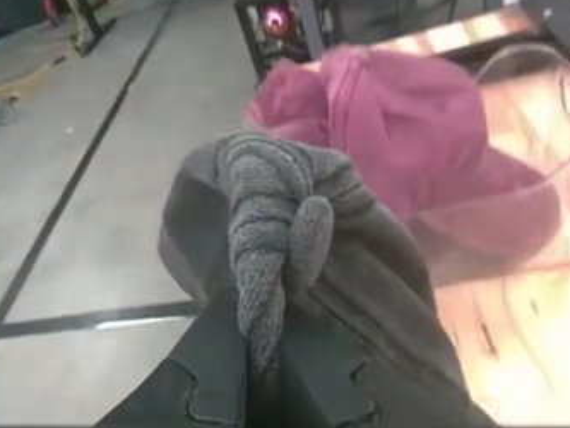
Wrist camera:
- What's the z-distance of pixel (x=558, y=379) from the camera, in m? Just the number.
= 0.38
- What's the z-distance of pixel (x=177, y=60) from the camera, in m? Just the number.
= 3.67
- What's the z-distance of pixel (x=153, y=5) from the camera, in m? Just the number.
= 4.94
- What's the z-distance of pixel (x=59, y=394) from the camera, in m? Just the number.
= 1.64
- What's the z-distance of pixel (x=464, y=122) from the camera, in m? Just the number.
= 0.40
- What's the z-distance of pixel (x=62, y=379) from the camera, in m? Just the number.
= 1.69
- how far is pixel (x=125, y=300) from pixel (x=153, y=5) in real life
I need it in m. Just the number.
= 3.79
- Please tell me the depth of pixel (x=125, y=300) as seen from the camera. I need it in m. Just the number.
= 1.92
